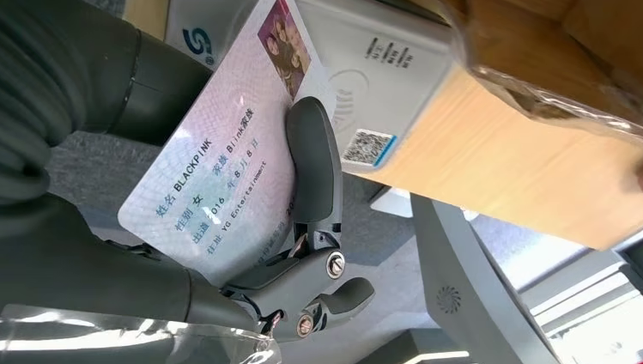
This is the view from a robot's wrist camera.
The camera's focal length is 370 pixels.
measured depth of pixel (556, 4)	130 mm.
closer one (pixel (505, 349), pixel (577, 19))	Pixel (577, 19).
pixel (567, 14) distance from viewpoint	131 mm.
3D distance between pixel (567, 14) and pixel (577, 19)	5 mm.
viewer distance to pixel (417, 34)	155 mm.
